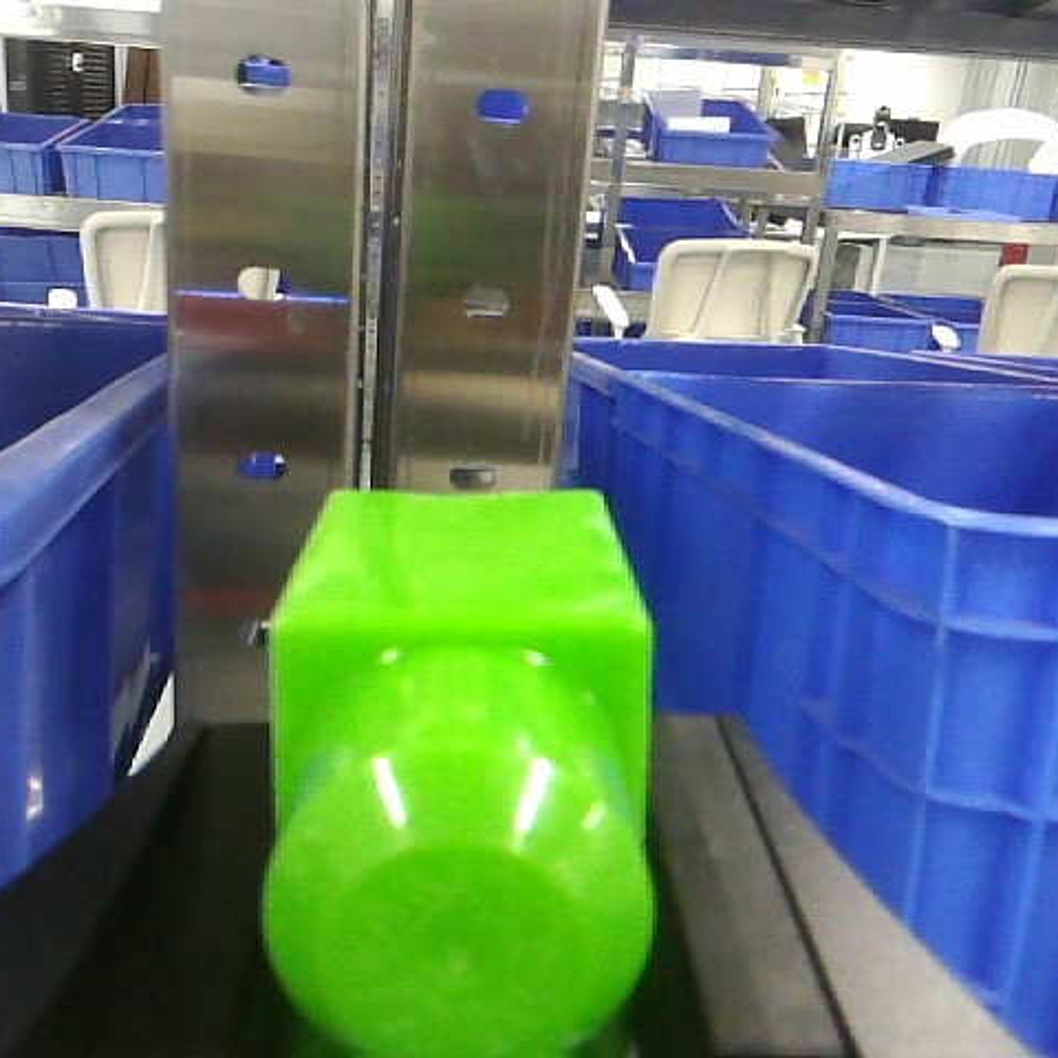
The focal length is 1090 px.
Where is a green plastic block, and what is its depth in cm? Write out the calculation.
Position in the image: (457, 638)
Edges: (274, 773), (649, 773)
Apparent size = 649 - 274 = 375 px
True size ≈ 3.1 cm
Depth = focal length * true size / apparent size = 1090 * 3.1 / 375 = 9.0 cm
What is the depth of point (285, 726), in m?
0.088
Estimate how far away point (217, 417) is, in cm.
27.8
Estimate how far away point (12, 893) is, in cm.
8.1
